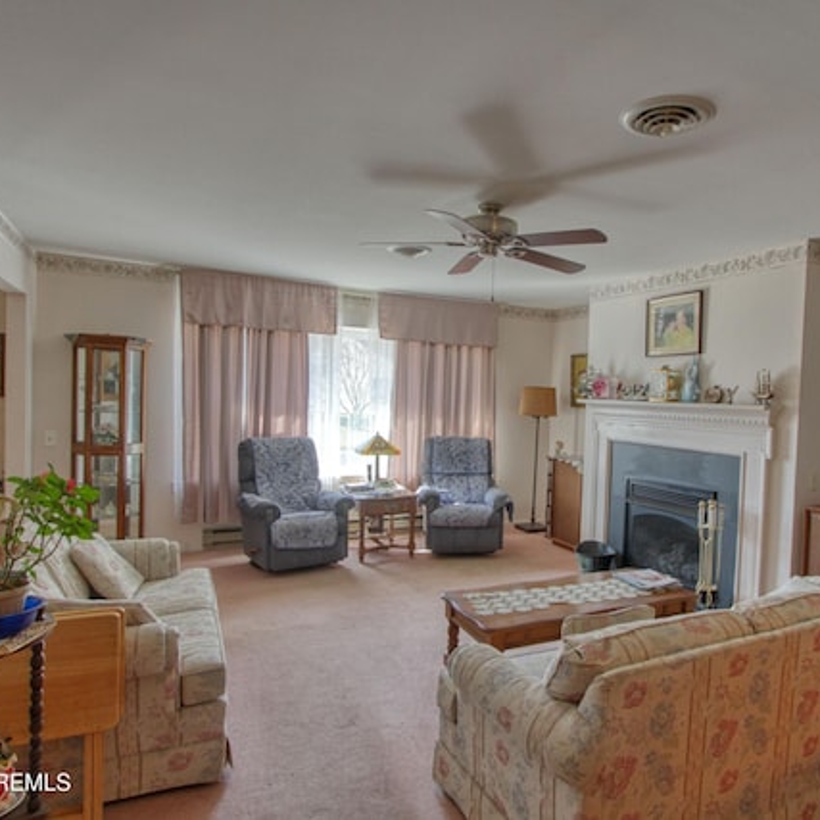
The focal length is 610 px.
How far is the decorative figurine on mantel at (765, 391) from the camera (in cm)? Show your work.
Edge pixels: (767, 369), (763, 406)
True size ~ 23.3 cm
Size in the image = sqrt((767 - 763)**2 + (406 - 369)**2) = 37 px
Depth = focal length * true size / size in the image = 610 * 23.3 / 37 = 384.1 cm
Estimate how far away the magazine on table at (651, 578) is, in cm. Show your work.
Edge pixels: (616, 579), (678, 579)
True size ~ 33.7 cm
Size in the image = 678 - 616 = 62 px
Depth = focal length * true size / size in the image = 610 * 33.7 / 62 = 331.6 cm
